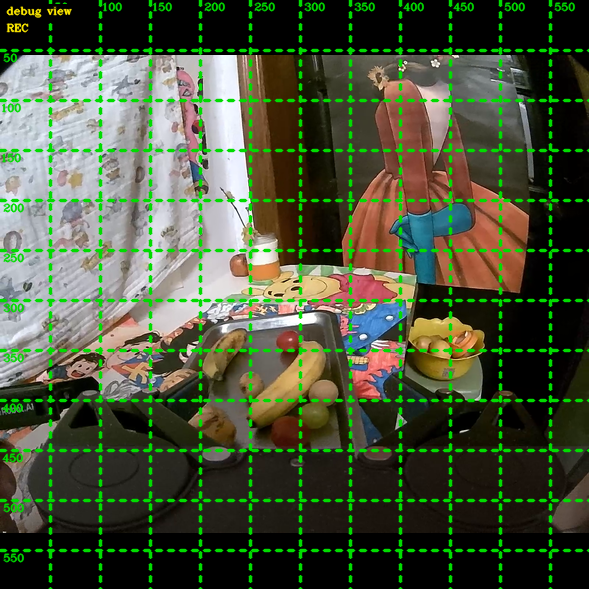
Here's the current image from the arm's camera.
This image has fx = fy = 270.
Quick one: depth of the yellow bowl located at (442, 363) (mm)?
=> 569mm
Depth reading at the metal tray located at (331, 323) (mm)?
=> 380mm
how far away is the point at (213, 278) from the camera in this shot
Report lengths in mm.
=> 691mm
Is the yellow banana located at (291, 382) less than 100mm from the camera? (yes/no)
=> no
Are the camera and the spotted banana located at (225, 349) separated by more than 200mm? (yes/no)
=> yes
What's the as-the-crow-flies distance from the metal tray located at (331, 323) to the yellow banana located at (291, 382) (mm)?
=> 148mm
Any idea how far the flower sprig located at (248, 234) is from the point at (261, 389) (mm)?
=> 373mm
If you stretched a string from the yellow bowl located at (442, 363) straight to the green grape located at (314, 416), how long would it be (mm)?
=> 473mm
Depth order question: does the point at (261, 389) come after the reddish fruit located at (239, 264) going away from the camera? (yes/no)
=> no
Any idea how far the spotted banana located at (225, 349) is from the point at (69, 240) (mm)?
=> 323mm
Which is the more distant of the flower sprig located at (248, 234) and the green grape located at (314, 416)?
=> the flower sprig
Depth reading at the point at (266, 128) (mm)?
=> 592mm
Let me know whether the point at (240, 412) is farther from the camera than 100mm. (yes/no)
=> yes
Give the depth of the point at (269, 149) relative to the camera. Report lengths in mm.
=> 612mm
